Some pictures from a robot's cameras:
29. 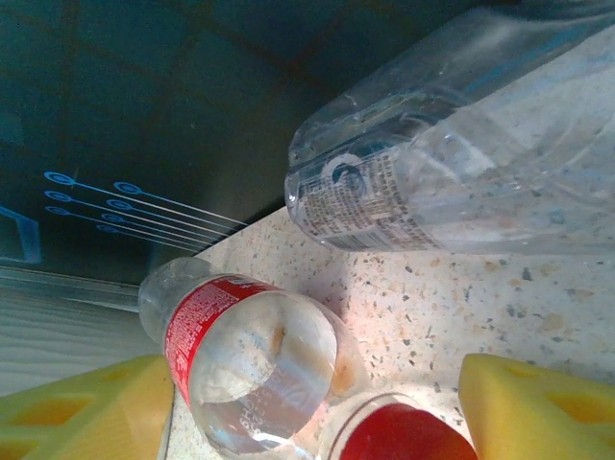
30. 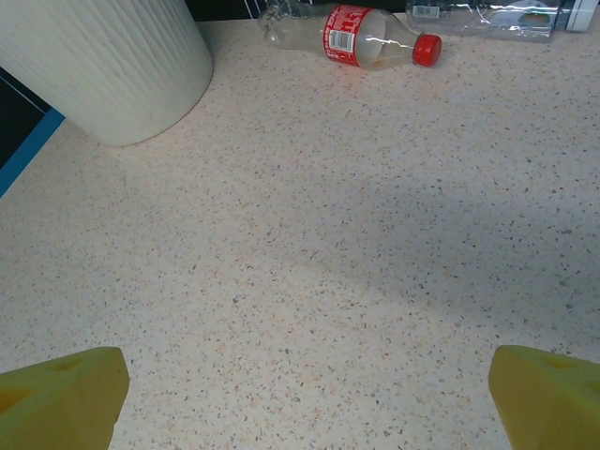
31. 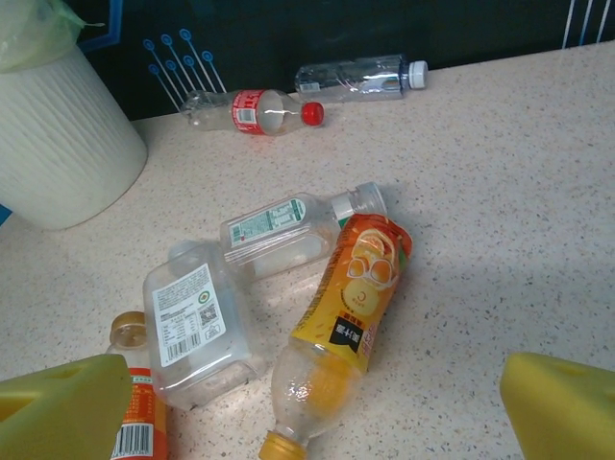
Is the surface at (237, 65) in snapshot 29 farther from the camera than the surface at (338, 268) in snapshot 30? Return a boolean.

False

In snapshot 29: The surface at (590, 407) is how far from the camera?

7.0 cm.

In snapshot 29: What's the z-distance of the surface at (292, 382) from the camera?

11.5 cm.

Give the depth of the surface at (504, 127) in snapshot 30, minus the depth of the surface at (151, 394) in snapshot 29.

26.9 cm.

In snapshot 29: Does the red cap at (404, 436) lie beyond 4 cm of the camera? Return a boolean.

True

